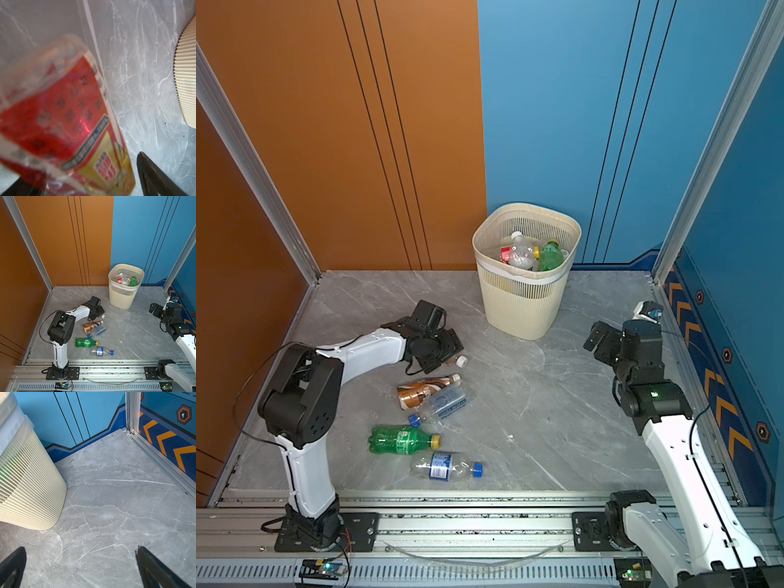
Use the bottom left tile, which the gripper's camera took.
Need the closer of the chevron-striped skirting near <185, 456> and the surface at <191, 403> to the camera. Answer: The surface at <191, 403>, by the look of it.
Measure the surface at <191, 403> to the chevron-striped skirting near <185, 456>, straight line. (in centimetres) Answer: I'd say 13.5 cm.
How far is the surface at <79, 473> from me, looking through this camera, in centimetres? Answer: It's about 45.7 cm away.
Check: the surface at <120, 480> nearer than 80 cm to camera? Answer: Yes
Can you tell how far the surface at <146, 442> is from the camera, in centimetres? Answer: Its depth is about 52.1 cm.
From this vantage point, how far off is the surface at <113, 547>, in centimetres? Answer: 30.5 cm or so.
